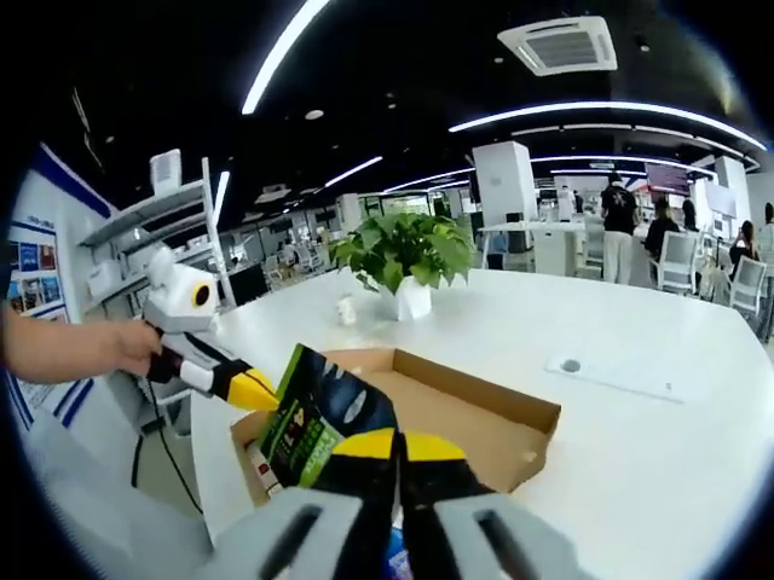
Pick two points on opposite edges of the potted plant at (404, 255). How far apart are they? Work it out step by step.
Physical span ≈ 22.4 cm
Endpoints: (373, 218), (431, 287)
Span in pixels = sqrt((431 - 373)^2 + (287 - 218)^2) = 90 px
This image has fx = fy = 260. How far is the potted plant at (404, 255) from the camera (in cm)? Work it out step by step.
Distance from the camera = focal length * physical span / span in pixels = 260 * 22.4 / 90 = 64.7 cm
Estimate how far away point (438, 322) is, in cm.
67.2
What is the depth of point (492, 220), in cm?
503.5
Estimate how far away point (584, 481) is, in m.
0.182
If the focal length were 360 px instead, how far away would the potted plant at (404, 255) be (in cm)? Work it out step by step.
Distance from the camera = focal length * physical span / span in pixels = 360 * 22.4 / 90 = 89.6 cm
